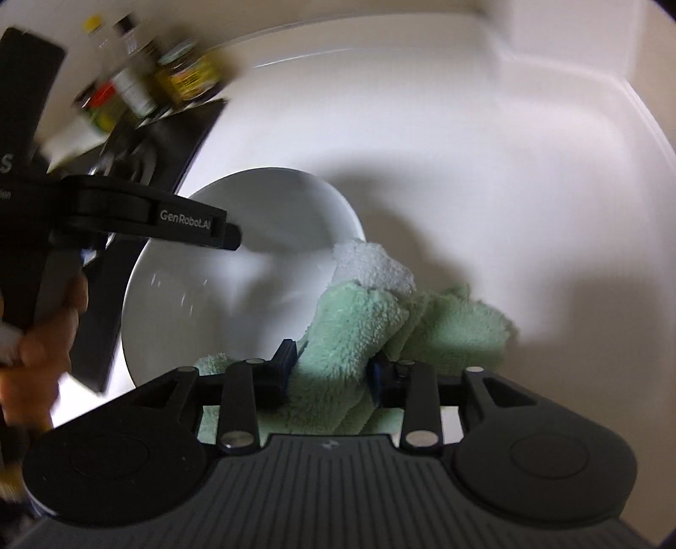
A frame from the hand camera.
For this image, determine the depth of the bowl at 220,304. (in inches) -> 8.8
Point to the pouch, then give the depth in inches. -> No pouch in view.
